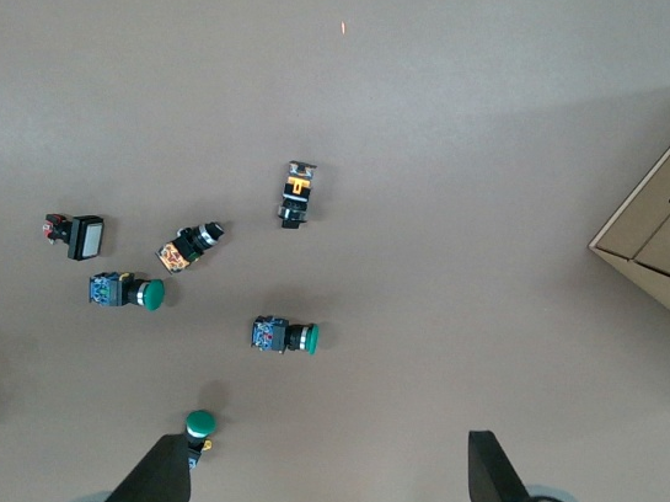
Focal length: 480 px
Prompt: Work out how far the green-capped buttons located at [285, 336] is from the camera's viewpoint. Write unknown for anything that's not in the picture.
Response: Approximately 58.2 centimeters.

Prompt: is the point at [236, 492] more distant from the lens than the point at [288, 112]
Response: yes

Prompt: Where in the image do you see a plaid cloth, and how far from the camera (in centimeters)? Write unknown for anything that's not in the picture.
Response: unknown

